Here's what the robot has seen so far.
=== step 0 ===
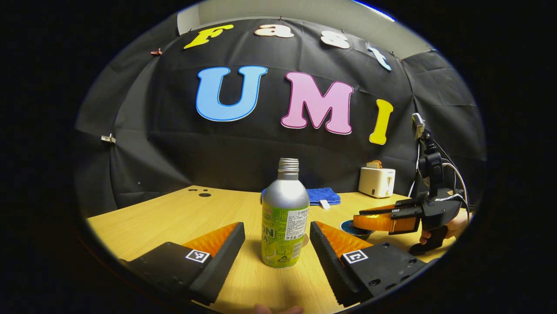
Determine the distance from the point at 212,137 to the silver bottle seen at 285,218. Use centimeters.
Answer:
49.2cm
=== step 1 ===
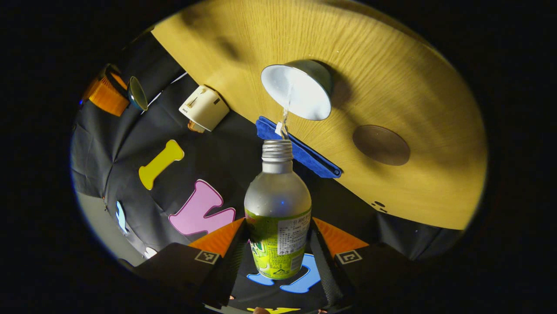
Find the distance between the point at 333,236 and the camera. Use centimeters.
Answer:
9.3cm
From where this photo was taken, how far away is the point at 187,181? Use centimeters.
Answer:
47.2cm
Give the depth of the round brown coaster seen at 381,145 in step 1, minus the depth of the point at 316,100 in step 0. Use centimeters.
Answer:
-33.5cm
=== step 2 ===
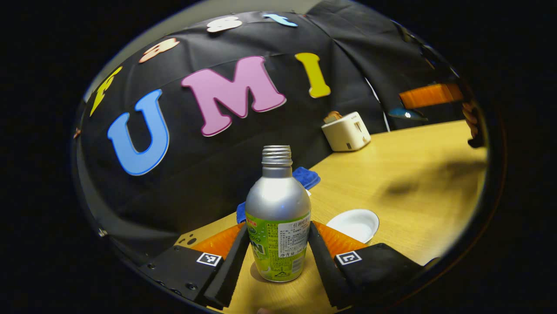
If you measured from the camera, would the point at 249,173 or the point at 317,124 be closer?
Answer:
the point at 249,173
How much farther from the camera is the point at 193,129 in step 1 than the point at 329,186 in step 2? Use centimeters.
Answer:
13.6cm
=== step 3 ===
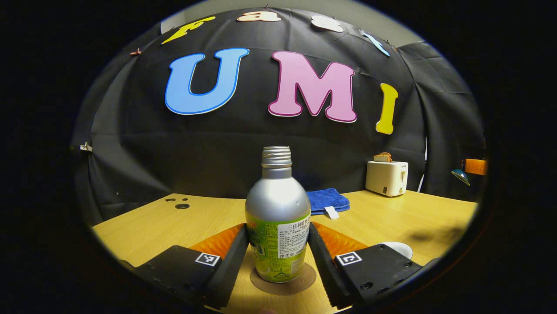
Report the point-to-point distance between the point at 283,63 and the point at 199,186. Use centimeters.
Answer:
56.5cm
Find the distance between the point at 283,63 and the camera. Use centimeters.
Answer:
36.9cm
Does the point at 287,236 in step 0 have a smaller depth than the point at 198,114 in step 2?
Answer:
yes
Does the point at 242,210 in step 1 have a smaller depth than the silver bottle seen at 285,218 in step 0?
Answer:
no
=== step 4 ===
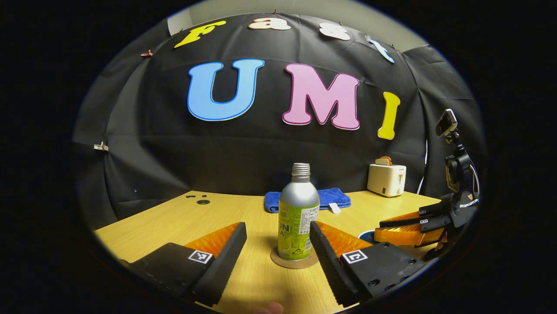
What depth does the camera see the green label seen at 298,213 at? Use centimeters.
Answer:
16.6cm
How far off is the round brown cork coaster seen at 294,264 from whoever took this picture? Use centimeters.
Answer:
16.5cm
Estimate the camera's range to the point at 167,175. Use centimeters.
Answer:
45.3cm
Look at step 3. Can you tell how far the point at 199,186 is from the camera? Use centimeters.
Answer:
42.7cm
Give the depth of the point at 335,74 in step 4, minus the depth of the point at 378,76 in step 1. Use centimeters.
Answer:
36.0cm
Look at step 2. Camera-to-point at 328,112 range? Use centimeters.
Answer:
62.2cm
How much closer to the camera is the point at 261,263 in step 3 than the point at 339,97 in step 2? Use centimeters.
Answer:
49.6cm
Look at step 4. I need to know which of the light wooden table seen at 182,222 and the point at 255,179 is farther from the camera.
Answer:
the point at 255,179
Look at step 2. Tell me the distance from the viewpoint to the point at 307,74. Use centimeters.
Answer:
54.4cm
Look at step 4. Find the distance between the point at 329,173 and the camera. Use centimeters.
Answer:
55.6cm
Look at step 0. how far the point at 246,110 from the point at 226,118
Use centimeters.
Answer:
8.8cm
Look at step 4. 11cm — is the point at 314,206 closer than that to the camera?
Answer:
no
